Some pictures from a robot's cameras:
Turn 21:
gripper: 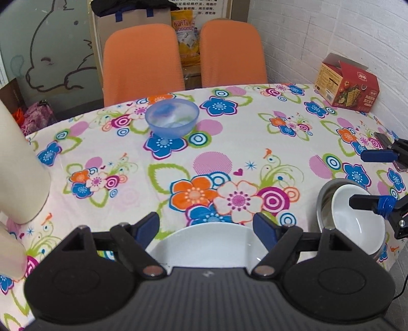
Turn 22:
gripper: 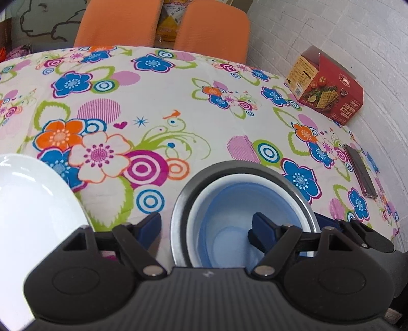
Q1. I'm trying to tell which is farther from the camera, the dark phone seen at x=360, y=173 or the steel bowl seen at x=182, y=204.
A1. dark phone

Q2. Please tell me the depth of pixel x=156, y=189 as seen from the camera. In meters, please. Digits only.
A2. 0.184

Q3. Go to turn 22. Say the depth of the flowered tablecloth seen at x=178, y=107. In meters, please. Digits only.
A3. 0.270

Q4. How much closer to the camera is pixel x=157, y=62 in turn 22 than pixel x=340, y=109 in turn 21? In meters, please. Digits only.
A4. 0.159

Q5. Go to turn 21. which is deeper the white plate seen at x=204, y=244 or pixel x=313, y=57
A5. pixel x=313, y=57

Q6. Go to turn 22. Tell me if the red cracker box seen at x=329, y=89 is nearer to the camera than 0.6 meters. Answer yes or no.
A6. Yes.

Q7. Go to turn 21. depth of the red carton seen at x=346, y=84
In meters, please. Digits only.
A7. 0.431

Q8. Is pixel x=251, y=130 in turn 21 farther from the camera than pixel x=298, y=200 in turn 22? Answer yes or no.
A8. Yes.

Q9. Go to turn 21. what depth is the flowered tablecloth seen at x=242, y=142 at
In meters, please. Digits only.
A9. 0.351

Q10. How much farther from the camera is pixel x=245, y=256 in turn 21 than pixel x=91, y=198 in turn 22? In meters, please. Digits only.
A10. 0.046

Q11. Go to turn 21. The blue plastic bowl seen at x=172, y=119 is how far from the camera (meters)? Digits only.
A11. 0.376

